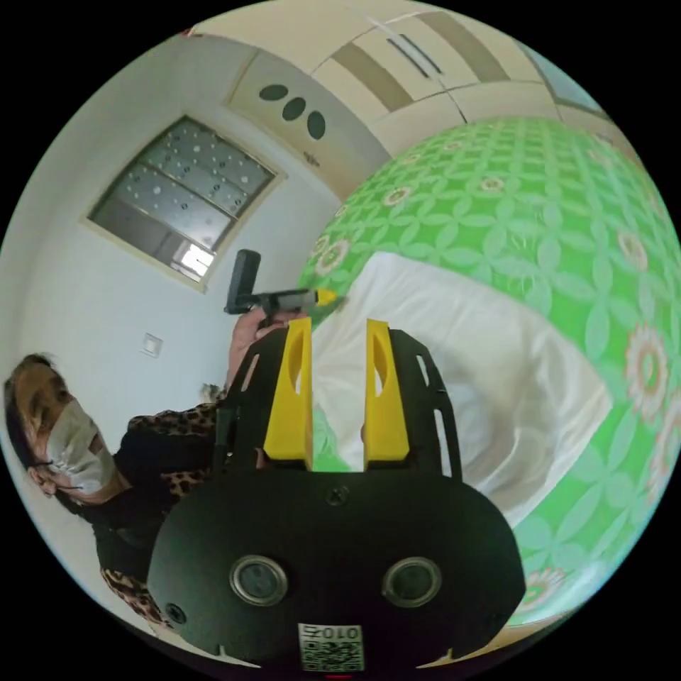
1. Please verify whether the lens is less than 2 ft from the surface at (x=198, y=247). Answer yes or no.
No.
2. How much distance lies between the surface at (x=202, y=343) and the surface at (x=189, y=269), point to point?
2.3 ft.
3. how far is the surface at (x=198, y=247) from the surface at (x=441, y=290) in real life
6.6 ft.
